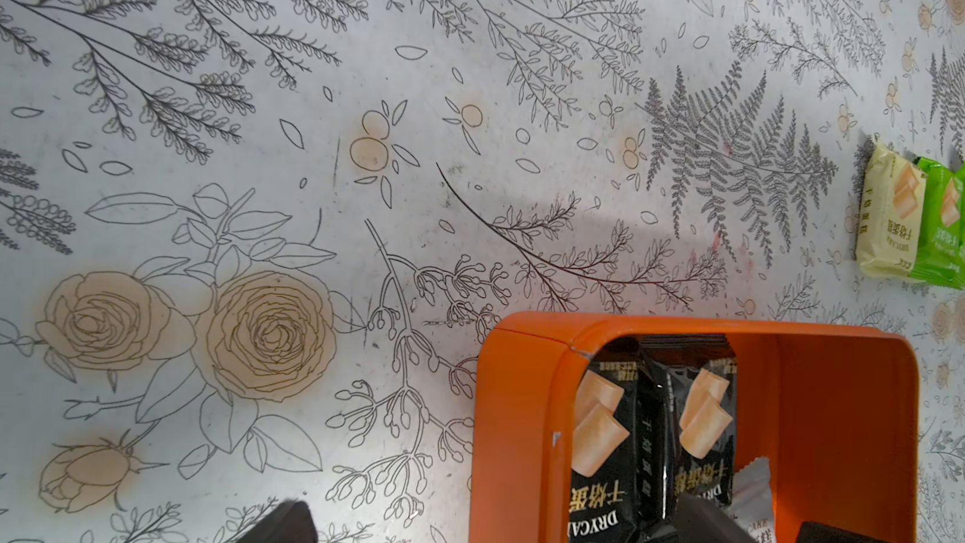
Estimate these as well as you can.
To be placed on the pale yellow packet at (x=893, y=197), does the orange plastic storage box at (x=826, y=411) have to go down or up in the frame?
Up.

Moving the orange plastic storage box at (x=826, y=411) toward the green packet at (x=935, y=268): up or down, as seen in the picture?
Up.

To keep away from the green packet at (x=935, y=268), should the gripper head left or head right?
Left.

